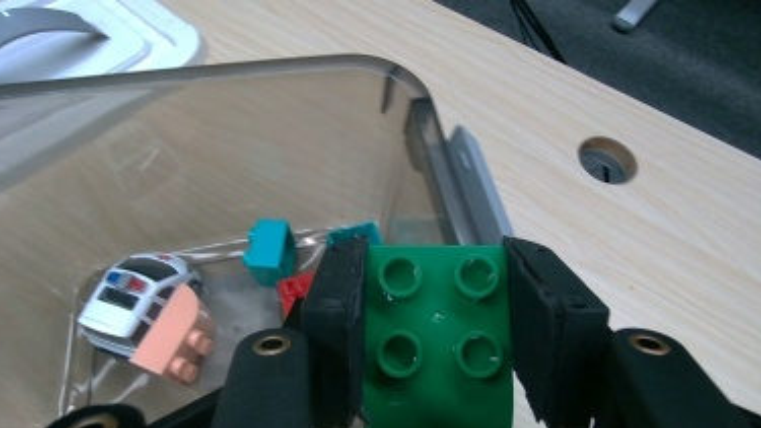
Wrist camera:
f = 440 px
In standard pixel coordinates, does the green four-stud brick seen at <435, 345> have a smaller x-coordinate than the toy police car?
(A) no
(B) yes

A

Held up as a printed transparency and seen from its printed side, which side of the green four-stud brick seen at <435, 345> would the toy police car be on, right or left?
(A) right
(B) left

B

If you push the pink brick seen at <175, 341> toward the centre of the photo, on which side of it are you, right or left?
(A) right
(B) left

B

